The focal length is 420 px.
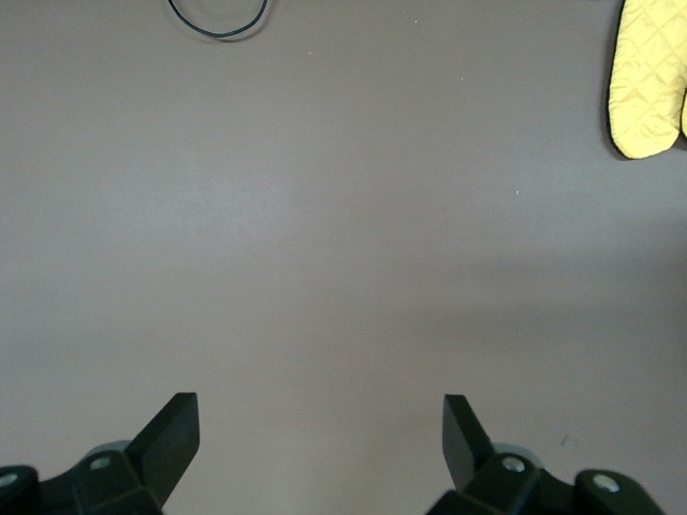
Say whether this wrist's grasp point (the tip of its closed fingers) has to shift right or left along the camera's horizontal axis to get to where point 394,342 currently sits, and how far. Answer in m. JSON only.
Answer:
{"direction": "right", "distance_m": 0.081}

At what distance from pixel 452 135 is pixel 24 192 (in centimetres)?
63.7

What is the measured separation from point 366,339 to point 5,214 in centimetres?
57.2

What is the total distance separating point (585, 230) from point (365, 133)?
13.66 inches

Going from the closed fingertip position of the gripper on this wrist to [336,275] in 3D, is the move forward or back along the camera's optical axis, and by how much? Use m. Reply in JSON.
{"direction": "forward", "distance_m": 0.447}

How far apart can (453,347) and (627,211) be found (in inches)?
12.48

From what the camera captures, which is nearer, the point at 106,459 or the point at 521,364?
the point at 106,459

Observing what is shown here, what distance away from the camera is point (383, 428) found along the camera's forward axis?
62.7 cm

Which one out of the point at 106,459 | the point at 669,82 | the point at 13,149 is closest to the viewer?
the point at 106,459

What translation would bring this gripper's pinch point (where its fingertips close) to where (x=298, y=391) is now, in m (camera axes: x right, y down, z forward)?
(-0.062, 0.132, 0.462)

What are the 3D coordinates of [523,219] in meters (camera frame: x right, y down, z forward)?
(0.255, -0.062, 0.599)

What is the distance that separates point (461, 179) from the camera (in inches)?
23.49

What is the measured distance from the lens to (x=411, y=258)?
0.61 metres

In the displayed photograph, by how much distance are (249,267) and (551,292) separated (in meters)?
0.44

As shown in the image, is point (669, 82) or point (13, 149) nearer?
point (669, 82)

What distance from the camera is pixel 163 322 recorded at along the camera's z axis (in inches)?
24.57

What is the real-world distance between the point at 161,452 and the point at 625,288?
66.6cm

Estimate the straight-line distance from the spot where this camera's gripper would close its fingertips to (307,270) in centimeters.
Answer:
45.3

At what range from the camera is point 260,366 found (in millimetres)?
625

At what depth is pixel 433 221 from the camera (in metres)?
0.60

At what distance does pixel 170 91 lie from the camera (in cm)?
59.9

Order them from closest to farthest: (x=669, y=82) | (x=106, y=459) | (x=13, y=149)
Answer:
(x=106, y=459) → (x=669, y=82) → (x=13, y=149)

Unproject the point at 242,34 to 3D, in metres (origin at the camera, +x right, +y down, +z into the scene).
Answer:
(-0.150, -0.325, 0.591)

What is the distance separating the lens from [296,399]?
24.69 inches

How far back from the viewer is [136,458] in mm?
114

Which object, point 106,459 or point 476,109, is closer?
point 106,459

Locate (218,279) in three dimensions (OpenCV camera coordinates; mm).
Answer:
(-190, 26, 617)
